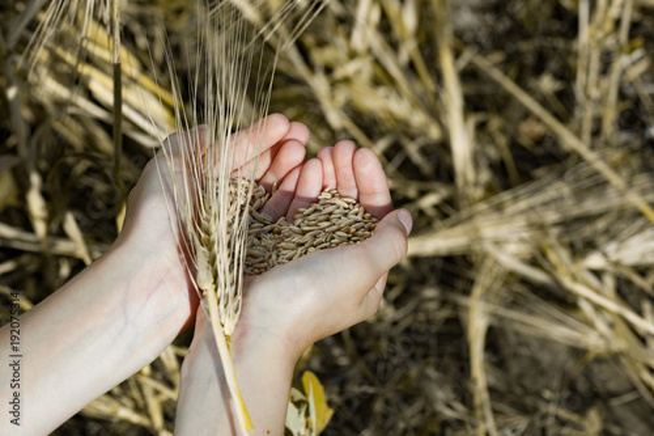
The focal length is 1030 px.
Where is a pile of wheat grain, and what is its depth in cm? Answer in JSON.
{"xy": [302, 229], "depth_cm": 55.7}
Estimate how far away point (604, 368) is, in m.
0.76
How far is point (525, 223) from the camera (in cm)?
69.5
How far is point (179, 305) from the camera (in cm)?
53.3
